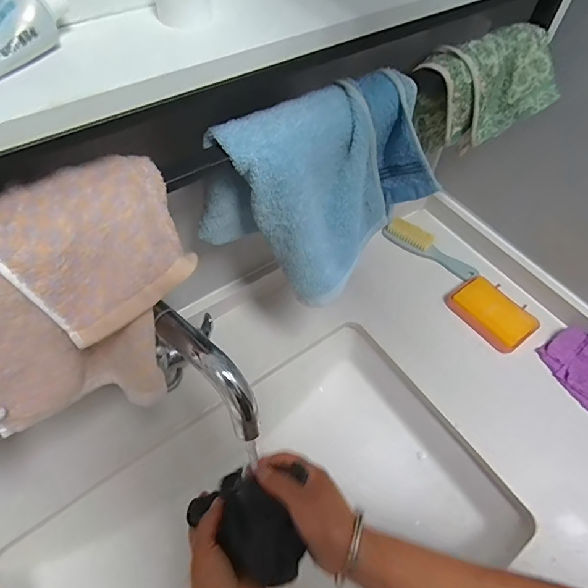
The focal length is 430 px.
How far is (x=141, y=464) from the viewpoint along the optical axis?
560mm

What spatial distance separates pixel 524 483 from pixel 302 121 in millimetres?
475

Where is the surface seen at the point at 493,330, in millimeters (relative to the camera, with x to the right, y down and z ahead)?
(278, 51, 597)

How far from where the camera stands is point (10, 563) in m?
0.471

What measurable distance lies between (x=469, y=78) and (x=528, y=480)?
1.476 feet

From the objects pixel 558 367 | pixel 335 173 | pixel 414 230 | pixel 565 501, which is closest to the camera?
pixel 335 173

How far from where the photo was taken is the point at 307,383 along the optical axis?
684mm

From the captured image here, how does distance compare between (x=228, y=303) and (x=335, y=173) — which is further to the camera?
(x=228, y=303)

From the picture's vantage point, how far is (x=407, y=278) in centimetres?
66.2

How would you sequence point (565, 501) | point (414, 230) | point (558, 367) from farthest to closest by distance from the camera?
1. point (414, 230)
2. point (558, 367)
3. point (565, 501)

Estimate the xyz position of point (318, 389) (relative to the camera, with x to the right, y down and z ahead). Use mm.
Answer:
(39, 152, 686)

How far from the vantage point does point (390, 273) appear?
658 millimetres

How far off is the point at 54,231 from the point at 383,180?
0.984ft

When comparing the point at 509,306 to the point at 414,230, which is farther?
the point at 414,230

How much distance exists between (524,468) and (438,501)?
0.128 meters

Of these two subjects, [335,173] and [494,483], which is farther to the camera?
[494,483]

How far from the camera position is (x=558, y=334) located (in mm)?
602

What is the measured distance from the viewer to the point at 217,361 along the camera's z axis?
0.326 meters

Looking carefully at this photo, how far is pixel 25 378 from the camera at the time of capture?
30.7 cm

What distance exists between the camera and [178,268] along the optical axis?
28.3 centimetres

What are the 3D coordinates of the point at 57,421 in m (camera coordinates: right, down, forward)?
(-0.285, 0.154, 0.516)

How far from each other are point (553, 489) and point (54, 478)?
59.0cm

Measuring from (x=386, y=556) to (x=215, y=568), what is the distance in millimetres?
164
